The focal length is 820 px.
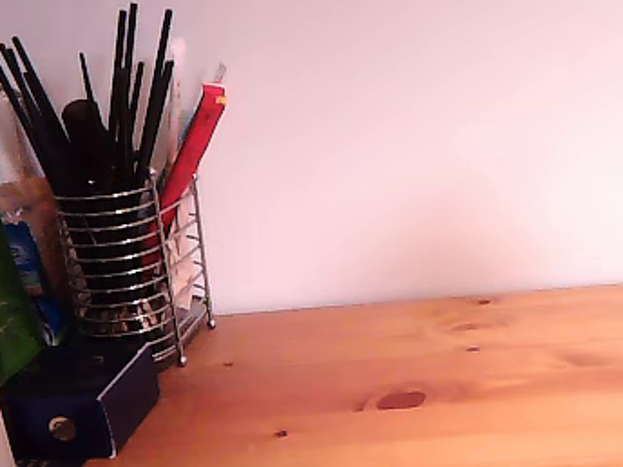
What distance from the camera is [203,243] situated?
0.840 m

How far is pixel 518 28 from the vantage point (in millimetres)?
759

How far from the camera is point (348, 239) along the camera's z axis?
32.49 inches

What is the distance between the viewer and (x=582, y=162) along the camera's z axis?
789mm

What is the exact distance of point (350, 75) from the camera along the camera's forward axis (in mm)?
781

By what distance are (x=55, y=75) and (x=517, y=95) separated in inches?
17.05

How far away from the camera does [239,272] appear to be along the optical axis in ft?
2.776

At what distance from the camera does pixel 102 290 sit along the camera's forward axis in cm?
70.6

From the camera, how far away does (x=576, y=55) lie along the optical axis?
2.505ft

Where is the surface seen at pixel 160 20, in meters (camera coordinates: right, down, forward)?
(-0.137, -0.193, 0.789)

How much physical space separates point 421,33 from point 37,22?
35.2cm

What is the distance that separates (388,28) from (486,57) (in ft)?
0.305

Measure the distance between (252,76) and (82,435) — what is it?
0.374 metres

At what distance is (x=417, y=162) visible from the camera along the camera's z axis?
0.797m

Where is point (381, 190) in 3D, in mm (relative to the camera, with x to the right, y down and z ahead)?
(68, -41, 808)

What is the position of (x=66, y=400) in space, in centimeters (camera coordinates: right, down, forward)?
(-17.1, 11.7, 57.3)

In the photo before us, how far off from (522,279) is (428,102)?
8.04 inches

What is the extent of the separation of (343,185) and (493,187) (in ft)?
0.480
